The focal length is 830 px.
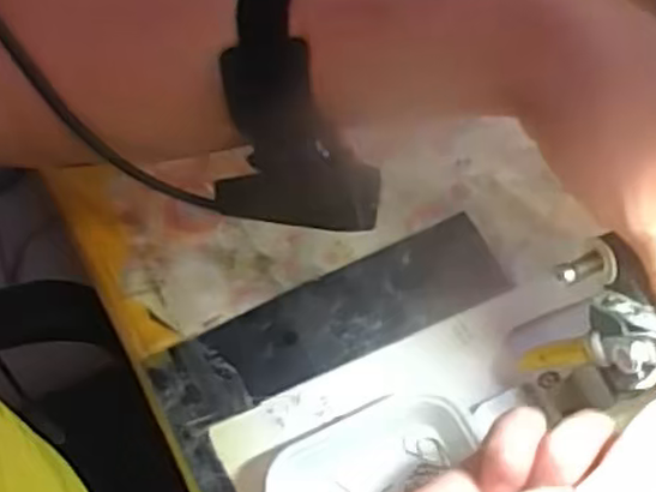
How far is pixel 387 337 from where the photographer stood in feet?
1.456

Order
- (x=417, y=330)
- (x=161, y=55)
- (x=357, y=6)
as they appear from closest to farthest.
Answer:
(x=357, y=6) → (x=161, y=55) → (x=417, y=330)

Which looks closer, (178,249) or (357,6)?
(357,6)

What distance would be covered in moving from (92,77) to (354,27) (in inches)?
4.71

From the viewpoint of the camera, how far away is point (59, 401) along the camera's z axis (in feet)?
2.038

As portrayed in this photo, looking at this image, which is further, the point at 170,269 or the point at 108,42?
the point at 170,269

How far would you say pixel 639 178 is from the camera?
281 mm

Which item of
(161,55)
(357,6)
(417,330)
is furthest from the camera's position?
(417,330)

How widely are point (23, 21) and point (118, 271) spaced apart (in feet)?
0.487

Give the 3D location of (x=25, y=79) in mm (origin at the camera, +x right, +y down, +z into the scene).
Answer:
(-132, -72, 372)

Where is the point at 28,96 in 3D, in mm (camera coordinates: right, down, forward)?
(-132, -65, 373)

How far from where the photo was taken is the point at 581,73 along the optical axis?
0.283m

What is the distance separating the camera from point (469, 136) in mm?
509

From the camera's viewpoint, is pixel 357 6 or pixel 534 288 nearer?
pixel 357 6

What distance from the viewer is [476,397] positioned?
0.423 meters

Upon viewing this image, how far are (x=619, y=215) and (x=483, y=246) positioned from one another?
0.616 feet

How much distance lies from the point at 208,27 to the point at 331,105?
5.7 cm

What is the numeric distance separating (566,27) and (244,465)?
0.827 ft

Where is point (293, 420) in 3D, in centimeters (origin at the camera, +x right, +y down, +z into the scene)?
(-1.8, 9.0, 42.2)

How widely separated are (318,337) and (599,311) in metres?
0.166

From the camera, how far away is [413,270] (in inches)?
18.40

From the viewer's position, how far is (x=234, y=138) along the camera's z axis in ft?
1.222

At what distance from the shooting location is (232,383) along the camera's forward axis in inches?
16.95
